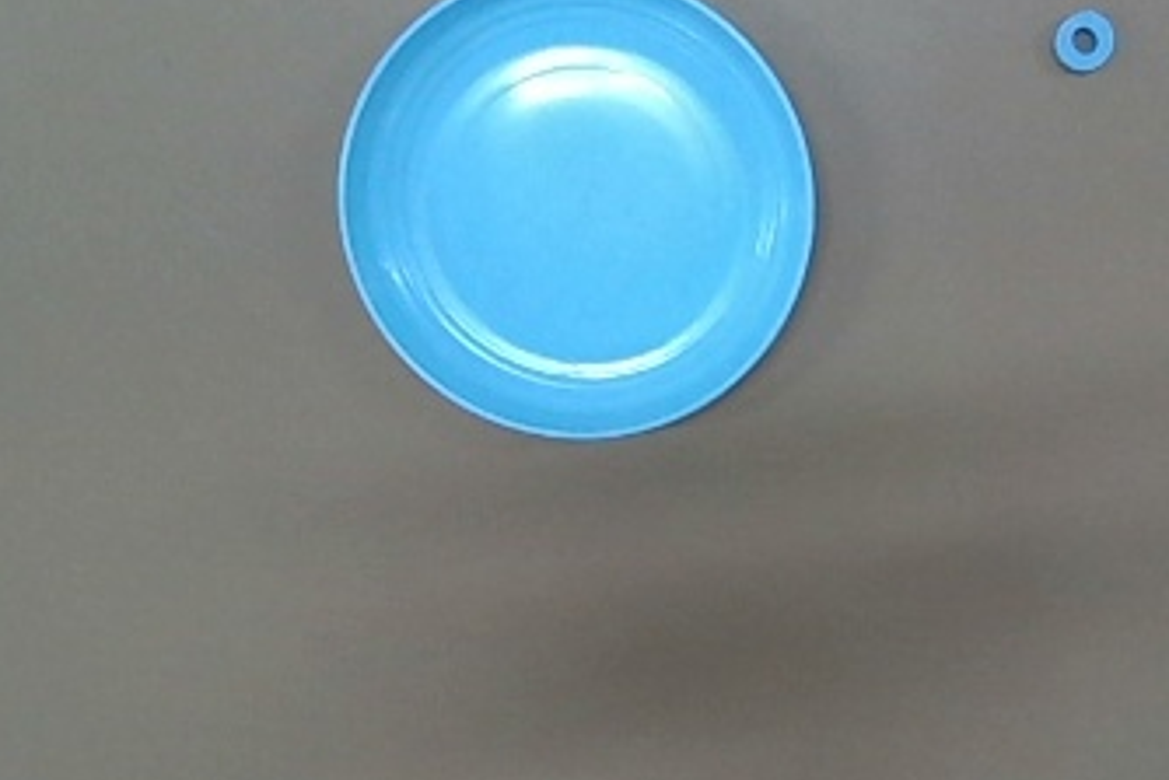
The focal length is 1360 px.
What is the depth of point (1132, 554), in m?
0.623
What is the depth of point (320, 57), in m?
0.574
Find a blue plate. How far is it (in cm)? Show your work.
Position in the image: (579, 183)
Edges: (341, 201), (813, 201)
Size in the image = 813 − 341 = 472 px
True size ≈ 19.7 cm
Distance from the camera = focal length × true size / size in the image = 1360 × 19.7 / 472 = 56.8 cm
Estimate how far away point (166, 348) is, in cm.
59.8
